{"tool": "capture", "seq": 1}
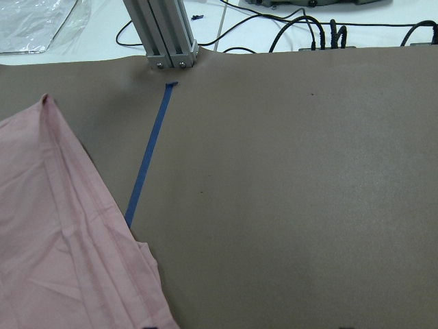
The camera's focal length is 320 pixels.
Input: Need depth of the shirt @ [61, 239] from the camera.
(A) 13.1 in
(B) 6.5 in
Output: A
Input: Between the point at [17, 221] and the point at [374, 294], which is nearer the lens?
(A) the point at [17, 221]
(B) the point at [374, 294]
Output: B
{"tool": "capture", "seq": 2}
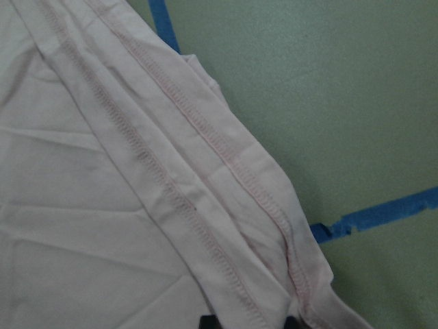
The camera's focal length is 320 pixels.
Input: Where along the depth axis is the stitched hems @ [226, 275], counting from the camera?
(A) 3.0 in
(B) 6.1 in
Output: B
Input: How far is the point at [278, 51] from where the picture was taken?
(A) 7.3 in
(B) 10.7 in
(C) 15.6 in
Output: A
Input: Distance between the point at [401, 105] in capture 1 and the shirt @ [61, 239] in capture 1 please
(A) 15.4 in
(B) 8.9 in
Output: A
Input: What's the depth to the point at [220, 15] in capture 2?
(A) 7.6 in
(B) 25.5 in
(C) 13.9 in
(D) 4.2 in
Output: A
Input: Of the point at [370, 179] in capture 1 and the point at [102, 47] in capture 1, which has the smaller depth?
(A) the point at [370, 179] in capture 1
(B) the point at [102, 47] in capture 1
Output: A
